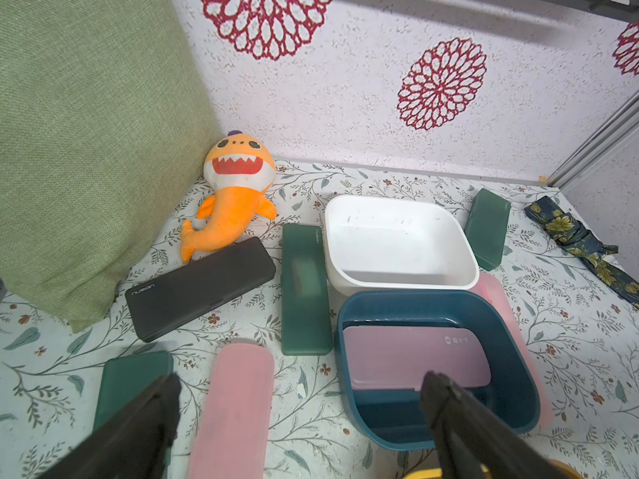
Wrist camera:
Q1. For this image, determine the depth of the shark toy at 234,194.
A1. I'd say 40.9 centimeters.

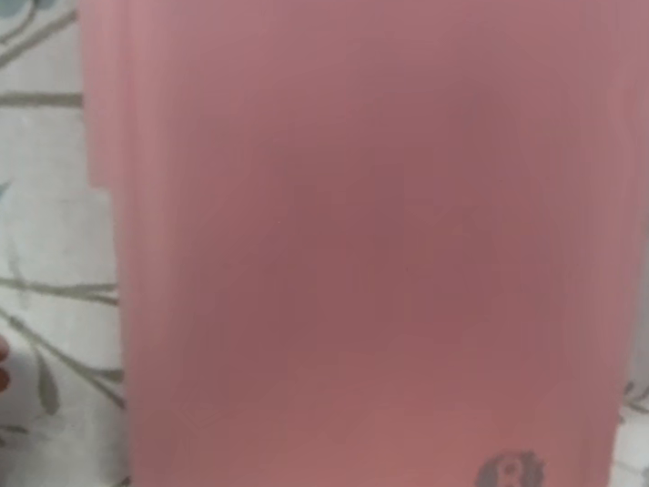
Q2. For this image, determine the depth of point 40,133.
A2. I'd say 9.5 centimeters.

